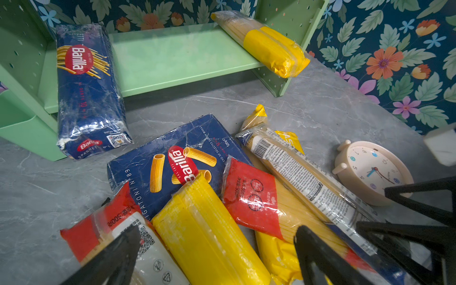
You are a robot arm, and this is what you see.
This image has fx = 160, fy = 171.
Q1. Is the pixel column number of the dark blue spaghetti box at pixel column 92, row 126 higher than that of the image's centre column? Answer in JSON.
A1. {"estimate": "no"}

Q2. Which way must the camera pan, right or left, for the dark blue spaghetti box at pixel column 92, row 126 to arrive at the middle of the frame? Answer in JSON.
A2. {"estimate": "left"}

